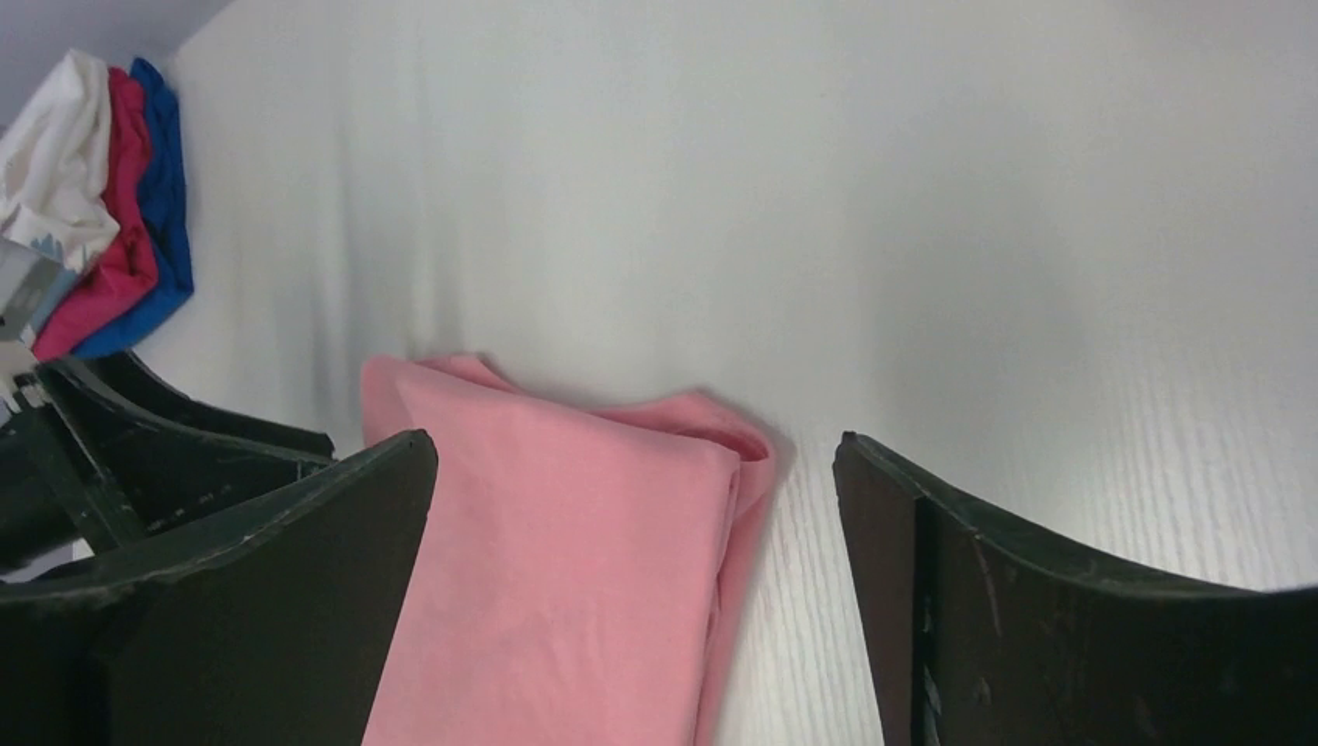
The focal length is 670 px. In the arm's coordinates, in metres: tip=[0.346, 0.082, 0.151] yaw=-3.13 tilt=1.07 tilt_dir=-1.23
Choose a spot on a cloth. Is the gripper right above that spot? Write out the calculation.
Cloth: at (561, 577)
Where the gripper would land: (817, 443)
Gap right in the image ≈ -0.129 m
Gap up in the image ≈ -0.066 m
Image right, in the arm's axes = (cos(yaw), sin(yaw)) = (cos(-3.13), sin(-3.13)) = (-1.000, -0.012)
Image up, in the arm's axes = (-sin(yaw), cos(yaw)) = (0.012, -1.000)
Move = gap right × image right + gap up × image up = -0.129 × (-1.000, -0.012) + (-0.066) × (0.012, -1.000) = (0.128, 0.068) m
Target = tip + move = (0.346, 0.082) + (0.128, 0.068) = (0.474, 0.150) m
Length of the move = √(0.128² + 0.068²) = 0.145 m
Lined up (within 0.02 m)? 0.145 ≥ 0.02, so no
